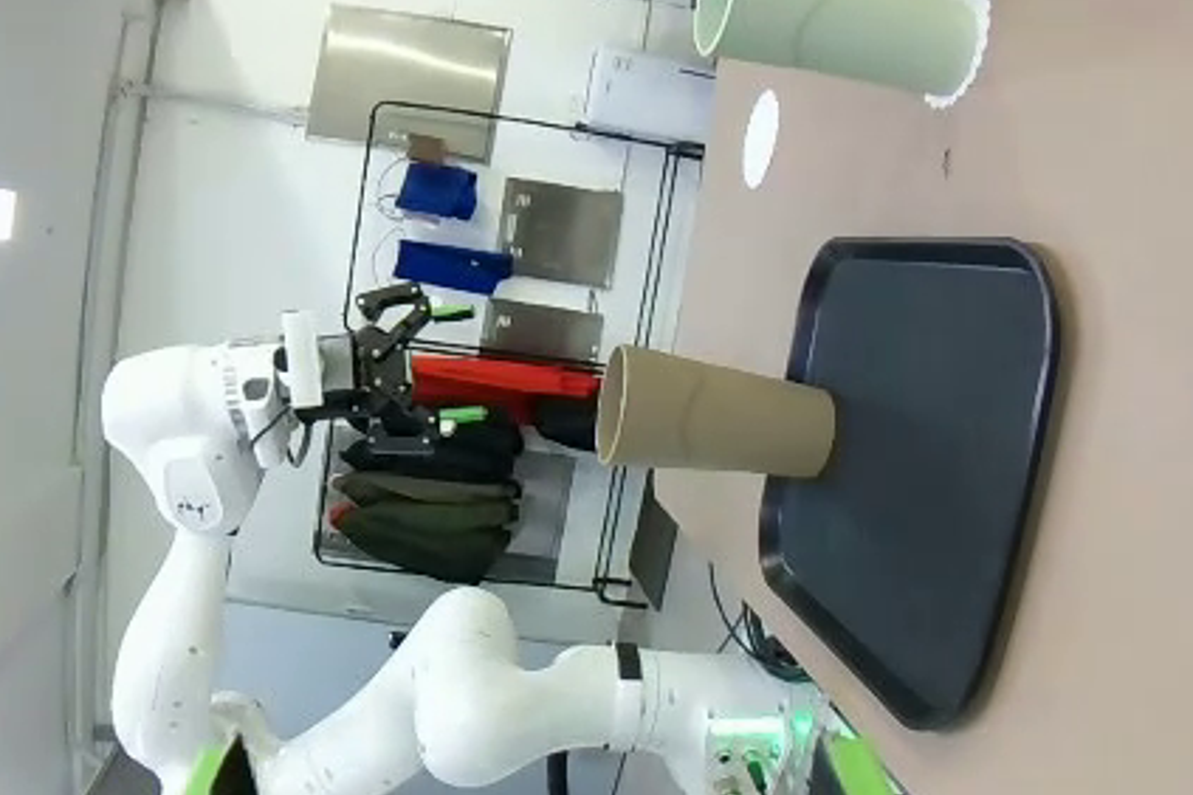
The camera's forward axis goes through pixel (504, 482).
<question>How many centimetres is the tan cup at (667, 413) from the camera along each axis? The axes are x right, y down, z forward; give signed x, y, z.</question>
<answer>(10.3, -5.8, 66.8)</answer>
